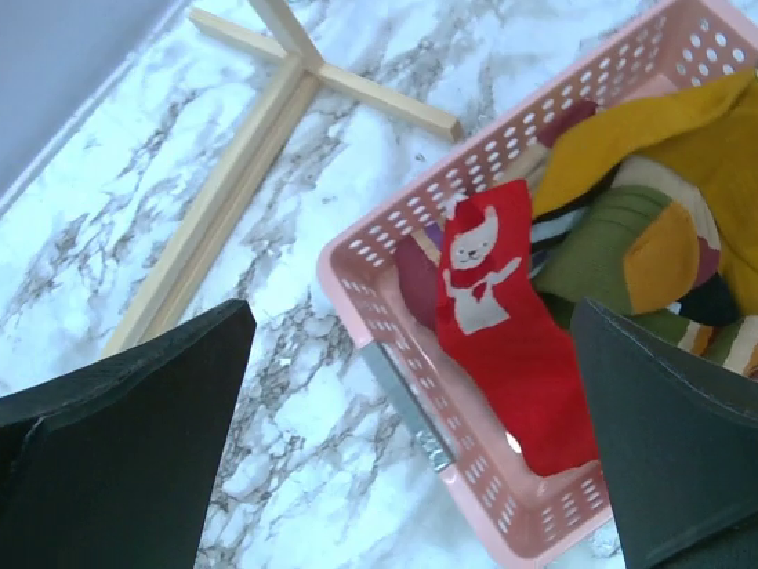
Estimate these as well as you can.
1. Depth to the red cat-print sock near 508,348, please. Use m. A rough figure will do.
about 0.32 meters
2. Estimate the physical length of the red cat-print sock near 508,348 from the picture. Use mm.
about 183 millimeters
